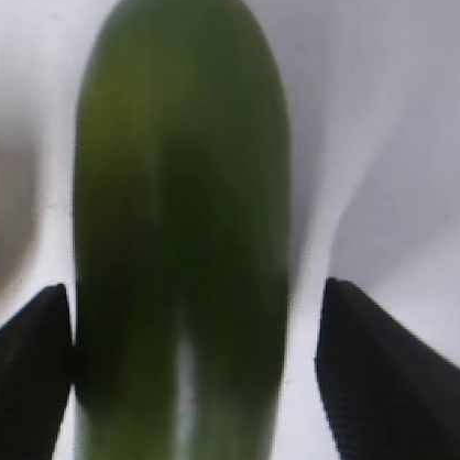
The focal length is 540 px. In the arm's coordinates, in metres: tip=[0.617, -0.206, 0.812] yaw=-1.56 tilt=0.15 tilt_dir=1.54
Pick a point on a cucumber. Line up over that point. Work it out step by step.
Cucumber: pixel (182, 179)
Where the gripper would land: (195, 316)
Error right in the image ~ -0.001 m
Error up in the image ~ 0.039 m
Image right, in the arm's axes = (cos(yaw), sin(yaw)) = (cos(-1.56), sin(-1.56)) = (0.011, -1.000)
Image up, in the arm's axes = (-sin(yaw), cos(yaw)) = (1.000, 0.011)
Move = error right * image right + error up * image up = -0.001 * (0.011, -1.000) + 0.039 * (1.000, 0.011) = (0.039, 0.001) m
New position = tip + move = (0.617, -0.206) + (0.039, 0.001) = (0.656, -0.205) m
Distance to move = sqrt(0.039**2 + 0.001**2) = 0.039 m
Lined up to begin with (within 0.02 m)? 0.039 >= 0.02, so no
